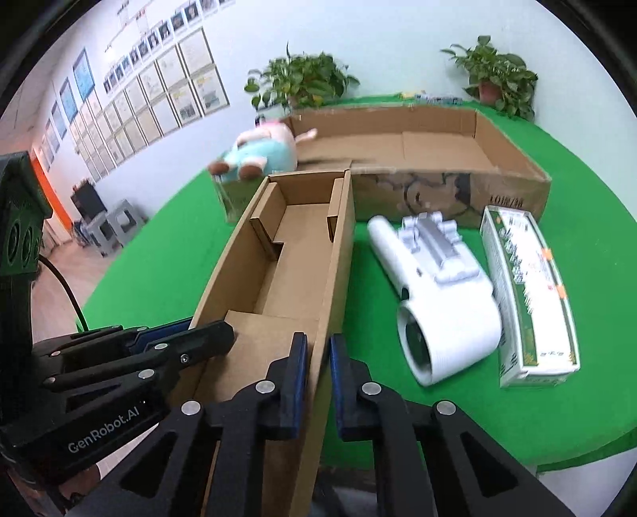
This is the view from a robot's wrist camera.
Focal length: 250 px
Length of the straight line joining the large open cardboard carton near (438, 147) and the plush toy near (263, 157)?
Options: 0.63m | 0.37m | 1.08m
0.37m
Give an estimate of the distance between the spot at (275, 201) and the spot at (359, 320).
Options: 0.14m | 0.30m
0.14m
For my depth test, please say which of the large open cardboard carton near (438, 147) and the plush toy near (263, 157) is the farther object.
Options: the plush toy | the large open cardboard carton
the large open cardboard carton
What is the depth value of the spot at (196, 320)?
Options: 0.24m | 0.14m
0.14m
